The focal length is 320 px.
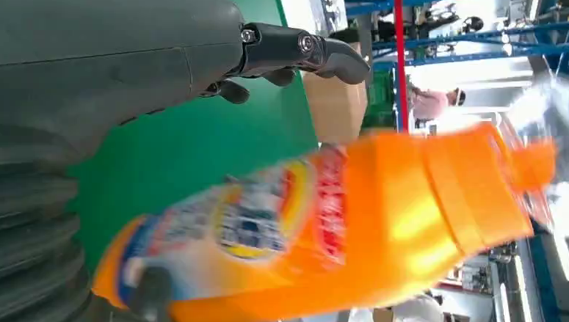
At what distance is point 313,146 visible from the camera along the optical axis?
2.767 feet

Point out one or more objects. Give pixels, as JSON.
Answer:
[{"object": "held bottle", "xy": [356, 225]}]

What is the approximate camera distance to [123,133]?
316 millimetres

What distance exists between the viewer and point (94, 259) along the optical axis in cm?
28.6

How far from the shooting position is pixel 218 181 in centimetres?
45.9

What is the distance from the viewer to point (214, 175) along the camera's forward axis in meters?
0.45

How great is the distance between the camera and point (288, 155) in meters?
0.69

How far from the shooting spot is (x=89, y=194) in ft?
0.93
